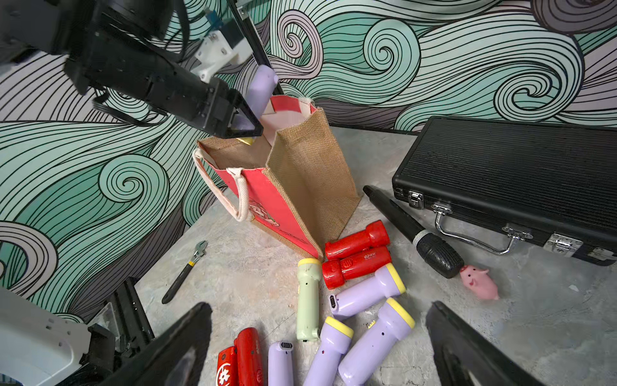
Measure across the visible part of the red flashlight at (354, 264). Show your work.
Real size ≈ 12.1 cm
Edge pixels: (323, 277), (388, 252)
Size in pixels = √((388 - 323)² + (277 - 252)²) = 70 px
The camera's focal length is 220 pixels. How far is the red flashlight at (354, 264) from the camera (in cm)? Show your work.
Depth = focal length × real size / size in pixels = 220 × 12.1 / 70 = 38.0 cm
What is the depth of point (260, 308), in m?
0.429
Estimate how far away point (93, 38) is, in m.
0.198
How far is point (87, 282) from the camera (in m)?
0.559
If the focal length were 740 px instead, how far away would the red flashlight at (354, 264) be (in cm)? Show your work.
Depth = focal length × real size / size in pixels = 740 × 12.1 / 70 = 127.9 cm
